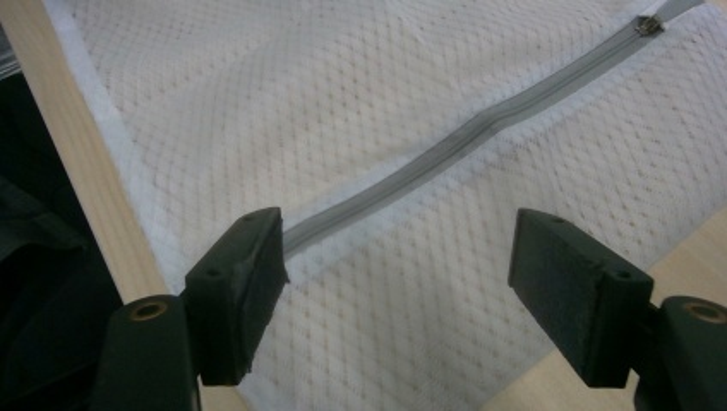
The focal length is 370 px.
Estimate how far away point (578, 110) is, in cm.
17.1
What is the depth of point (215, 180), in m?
0.163
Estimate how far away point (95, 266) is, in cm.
19.2
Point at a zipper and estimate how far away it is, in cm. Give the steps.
Pixel: (511, 112)
Opposite edges: (482, 111), (496, 134)
Size in the image = √((496 − 482)² + (134 − 111)²) = 27 px
True size ≈ 1.2 cm
Depth = focal length × true size ÷ size in the image = 370 × 1.2 ÷ 27 = 16.4 cm
